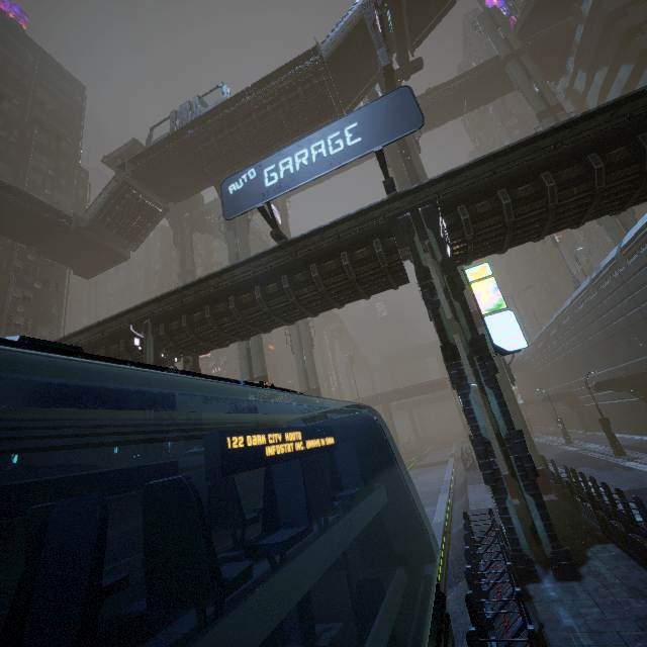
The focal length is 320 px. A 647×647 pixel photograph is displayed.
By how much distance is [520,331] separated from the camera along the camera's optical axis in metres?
10.2

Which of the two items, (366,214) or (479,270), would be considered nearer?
(479,270)

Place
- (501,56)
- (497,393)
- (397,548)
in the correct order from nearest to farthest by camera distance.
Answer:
(397,548) → (497,393) → (501,56)

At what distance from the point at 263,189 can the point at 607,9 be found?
44.5 metres

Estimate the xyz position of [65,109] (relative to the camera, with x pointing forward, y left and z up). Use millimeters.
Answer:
(45188, 36079, 29866)

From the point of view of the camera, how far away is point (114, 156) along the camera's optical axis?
128 ft

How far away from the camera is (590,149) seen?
33.8 ft

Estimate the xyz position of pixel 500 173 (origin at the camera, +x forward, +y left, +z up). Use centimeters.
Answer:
(1103, -605, 512)

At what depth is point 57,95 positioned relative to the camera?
44500 millimetres

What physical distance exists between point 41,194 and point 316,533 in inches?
1909

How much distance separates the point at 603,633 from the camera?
20.5 ft

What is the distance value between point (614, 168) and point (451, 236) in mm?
5085

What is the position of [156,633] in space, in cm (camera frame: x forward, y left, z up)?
(263, 136, -252)

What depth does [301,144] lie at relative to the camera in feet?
39.1

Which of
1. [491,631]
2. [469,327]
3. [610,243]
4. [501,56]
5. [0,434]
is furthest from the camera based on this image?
[610,243]

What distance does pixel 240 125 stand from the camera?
82.4ft

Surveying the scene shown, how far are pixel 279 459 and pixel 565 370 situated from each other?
160 ft

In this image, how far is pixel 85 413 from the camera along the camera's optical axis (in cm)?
2462

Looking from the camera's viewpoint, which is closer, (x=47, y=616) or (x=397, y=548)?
(x=47, y=616)

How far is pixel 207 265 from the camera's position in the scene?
7069 centimetres

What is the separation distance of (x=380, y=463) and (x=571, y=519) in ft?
38.0

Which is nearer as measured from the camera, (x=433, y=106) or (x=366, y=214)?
(x=366, y=214)

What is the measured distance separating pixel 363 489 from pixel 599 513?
10431mm
